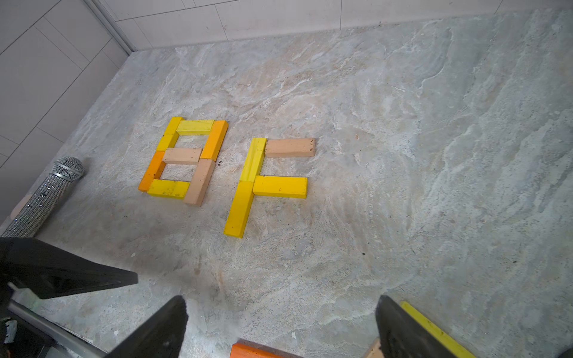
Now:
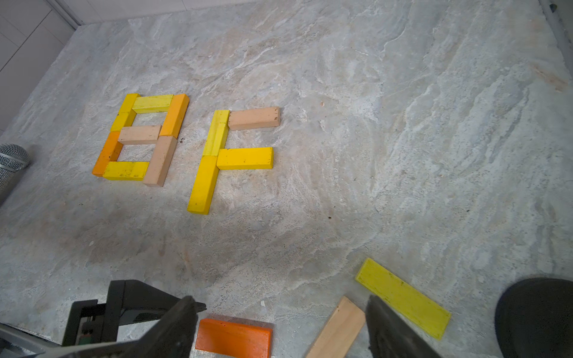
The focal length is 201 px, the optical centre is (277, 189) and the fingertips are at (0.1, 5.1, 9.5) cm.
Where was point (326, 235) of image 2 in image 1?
[360, 271]
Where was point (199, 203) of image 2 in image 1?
[235, 227]
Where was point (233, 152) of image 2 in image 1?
[269, 179]
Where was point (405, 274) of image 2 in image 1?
[445, 323]
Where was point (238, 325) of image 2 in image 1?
[268, 354]
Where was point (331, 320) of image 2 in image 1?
out of view
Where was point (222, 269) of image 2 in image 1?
[254, 295]
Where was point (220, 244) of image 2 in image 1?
[253, 269]
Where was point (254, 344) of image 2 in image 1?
out of view
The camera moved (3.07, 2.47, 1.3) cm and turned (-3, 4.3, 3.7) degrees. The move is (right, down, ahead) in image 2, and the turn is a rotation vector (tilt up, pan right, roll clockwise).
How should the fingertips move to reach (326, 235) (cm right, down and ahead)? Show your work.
Match in image 1: (360, 271)
Lens distortion: small
Corrected for the turn = (360, 271) rotated by (3, -4.3, -3.7) degrees = (346, 252)
Shift in x = 346 - 326 = 20 px
Pixels from centre = 346 - 277 = 69 px
Depth = (focal length · move right - pixels from centre · move ahead) / shift = (201 · 3.07 - 69 · 1.3) / 20 = (617.07 - 89.7) / 20 = 527.37 / 20 = 26.4 cm
Right of the camera ≈ 6.5 cm
Down from the camera ≈ 5.6 cm
Offset = (right, down, depth) - fingertips = (6.5, 5.6, 26.4) - (0.1, 5.1, 9.5) = (6.4, 0.5, 16.9) cm
Between the fingers? no
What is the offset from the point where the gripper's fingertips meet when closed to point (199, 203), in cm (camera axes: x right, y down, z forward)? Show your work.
Match in image 1: (235, 227)
Lens distortion: small
Corrected for the turn = (235, 227) rotated by (3, -4.3, -3.7) degrees = (222, 220)
Shift in x = 222 - 199 = 23 px
Pixels from centre = 222 - 277 = -55 px
Depth = (focal length · move right - pixels from centre · move ahead) / shift = (201 · 3.07 - (-55) · 1.3) / 23 = (617.07 - (-71.5)) / 23 = 688.57 / 23 = 29.9 cm
Right of the camera ≈ -11.7 cm
Down from the camera ≈ 1.9 cm
Offset = (right, down, depth) - fingertips = (-11.7, 1.9, 29.9) - (0.1, 5.1, 9.5) = (-11.8, -3.2, 20.4) cm
Between the fingers? no
